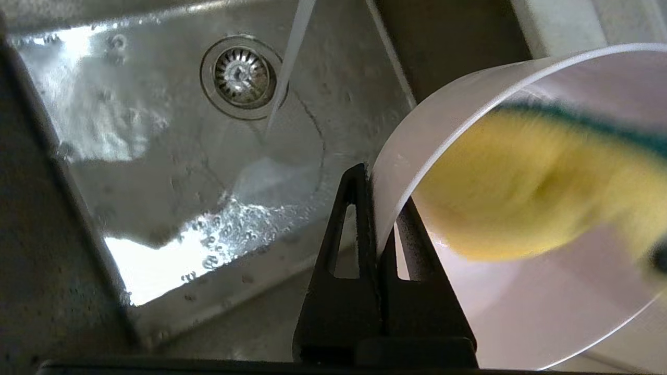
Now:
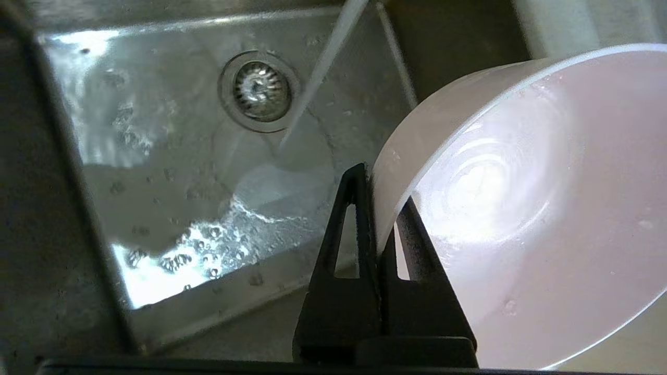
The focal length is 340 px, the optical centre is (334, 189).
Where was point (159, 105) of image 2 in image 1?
[141, 100]
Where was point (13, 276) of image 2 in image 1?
[2, 283]
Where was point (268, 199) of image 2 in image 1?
[260, 188]
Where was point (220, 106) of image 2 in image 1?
[203, 96]
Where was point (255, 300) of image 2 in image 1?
[254, 288]
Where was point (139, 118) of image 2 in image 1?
[122, 115]
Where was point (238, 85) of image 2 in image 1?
[220, 73]
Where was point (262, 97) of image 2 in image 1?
[246, 84]
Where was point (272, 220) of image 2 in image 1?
[265, 208]
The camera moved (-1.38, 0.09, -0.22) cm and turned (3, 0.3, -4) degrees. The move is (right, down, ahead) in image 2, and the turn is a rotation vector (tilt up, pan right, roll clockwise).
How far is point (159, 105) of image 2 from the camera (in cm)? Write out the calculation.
Match in image 1: (141, 100)
Lens distortion: small
Corrected for the turn = (141, 100) rotated by (-3, -0.3, 4) degrees = (147, 105)
Disparity in x = 147 − 159 = -12 px
Pixels from centre = 147 − 334 = -187 px
Depth = (focal length × move right − pixels from centre × move ahead) ÷ disparity = (340 × (-1.38) − (-187) × (-0.22)) ÷ (-12) = (-469.2 − 41.14) ÷ (-12) = -510.34 ÷ (-12) = 42.5 cm
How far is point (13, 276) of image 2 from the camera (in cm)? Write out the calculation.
Match in image 1: (2, 283)
Lens distortion: small
Corrected for the turn = (2, 283) rotated by (-3, -0.3, 4) degrees = (-13, 279)
Disparity in x = -13 − 13 = -26 px
Pixels from centre = -13 − 334 = -347 px
Depth = (focal length × move right − pixels from centre × move ahead) ÷ disparity = (340 × (-1.38) − (-347) × (-0.22)) ÷ (-26) = (-469.2 − 76.34) ÷ (-26) = -545.54 ÷ (-26) = 21.0 cm
